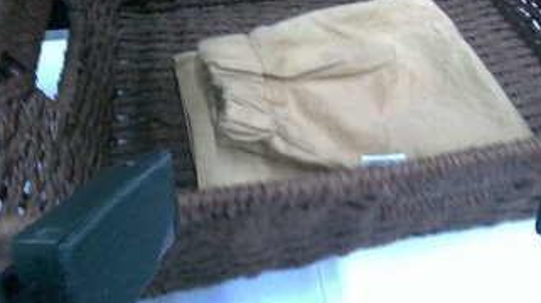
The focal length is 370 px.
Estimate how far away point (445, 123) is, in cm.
24.4
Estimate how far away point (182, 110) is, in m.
0.274
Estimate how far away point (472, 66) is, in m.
0.277
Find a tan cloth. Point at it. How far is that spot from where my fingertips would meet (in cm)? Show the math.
Where the fingertips would meet: at (350, 160), depth ~ 11.2 cm
Tan cloth: at (348, 83), depth ~ 27.3 cm
Forward = object depth - fingertip depth = 27.3 - 11.2 = 16.1 cm
Right of the fingertips ~ 1.1 cm
Down from the fingertips ~ -4.8 cm
Total distance = sqrt(forward**2 + right**2 + down**2) = sqrt(16.1**2 + 1.1**2 + (-4.8)**2) = 16.8 cm
